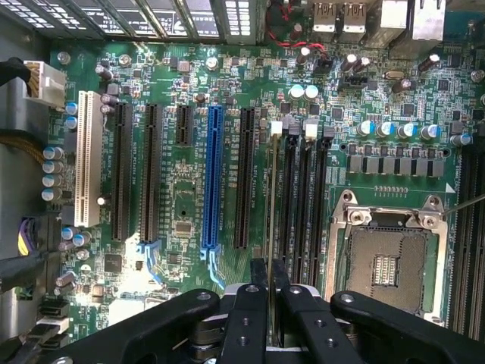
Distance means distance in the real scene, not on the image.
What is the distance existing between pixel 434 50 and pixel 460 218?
0.109m

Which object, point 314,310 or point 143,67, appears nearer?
point 314,310

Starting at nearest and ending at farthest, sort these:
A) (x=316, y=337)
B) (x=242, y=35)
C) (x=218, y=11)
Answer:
(x=316, y=337) → (x=218, y=11) → (x=242, y=35)

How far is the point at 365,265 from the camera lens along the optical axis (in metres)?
0.193

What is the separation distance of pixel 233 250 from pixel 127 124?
106mm

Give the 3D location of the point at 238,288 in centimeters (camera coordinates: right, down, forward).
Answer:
(-0.1, 4.1, 11.8)

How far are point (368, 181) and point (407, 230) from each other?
0.134 feet

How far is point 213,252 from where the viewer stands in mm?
183

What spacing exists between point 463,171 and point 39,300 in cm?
29.3

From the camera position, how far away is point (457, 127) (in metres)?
0.188

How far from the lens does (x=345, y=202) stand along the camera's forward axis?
7.55 inches

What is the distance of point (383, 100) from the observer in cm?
19.0

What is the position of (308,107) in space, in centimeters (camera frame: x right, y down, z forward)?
(4.3, -5.0, 19.2)

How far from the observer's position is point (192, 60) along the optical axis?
19.3cm

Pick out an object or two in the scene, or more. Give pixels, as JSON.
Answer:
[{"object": "ram", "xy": [271, 196]}]

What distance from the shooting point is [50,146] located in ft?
0.626

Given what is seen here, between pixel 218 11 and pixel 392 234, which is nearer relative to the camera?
pixel 218 11

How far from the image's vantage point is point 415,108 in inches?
7.45
